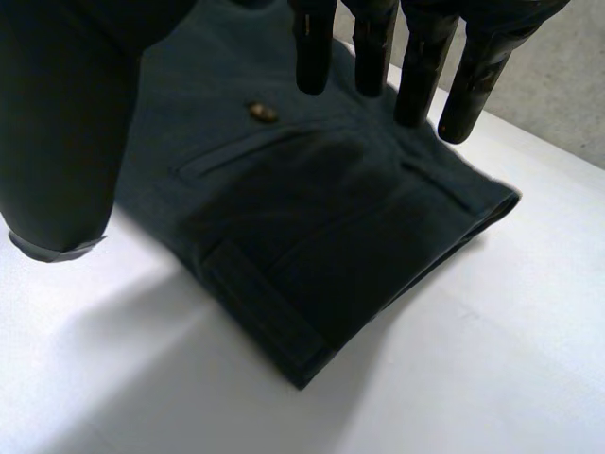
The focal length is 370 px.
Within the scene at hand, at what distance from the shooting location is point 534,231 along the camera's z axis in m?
0.30

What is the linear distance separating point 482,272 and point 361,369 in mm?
126

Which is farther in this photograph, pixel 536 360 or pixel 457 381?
pixel 536 360

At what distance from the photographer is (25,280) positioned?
5.11 inches

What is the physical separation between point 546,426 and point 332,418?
0.10m

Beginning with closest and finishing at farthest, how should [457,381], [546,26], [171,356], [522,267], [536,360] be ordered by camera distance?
[171,356], [457,381], [536,360], [522,267], [546,26]

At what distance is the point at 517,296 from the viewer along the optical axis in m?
0.22

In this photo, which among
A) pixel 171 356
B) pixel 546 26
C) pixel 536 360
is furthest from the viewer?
pixel 546 26

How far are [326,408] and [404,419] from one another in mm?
31

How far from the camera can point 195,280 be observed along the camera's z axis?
155 millimetres

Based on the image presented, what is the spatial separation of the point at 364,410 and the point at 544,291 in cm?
17.0

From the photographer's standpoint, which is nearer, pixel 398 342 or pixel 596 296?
pixel 398 342

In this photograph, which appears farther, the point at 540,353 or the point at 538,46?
the point at 538,46

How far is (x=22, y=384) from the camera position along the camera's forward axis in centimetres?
10.6

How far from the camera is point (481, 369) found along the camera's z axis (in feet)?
0.56

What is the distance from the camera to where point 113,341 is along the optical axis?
124mm

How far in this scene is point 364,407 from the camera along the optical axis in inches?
5.35

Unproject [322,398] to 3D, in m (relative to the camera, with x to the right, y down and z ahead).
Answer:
(0.008, 0.063, 0.133)

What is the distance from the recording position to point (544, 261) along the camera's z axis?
0.27 metres

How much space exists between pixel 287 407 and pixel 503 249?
8.14 inches

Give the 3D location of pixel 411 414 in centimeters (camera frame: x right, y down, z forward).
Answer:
(4.2, 7.2, 14.0)

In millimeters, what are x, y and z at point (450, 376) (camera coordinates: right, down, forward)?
(65, 66, 160)

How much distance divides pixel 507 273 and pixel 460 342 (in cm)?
8.8
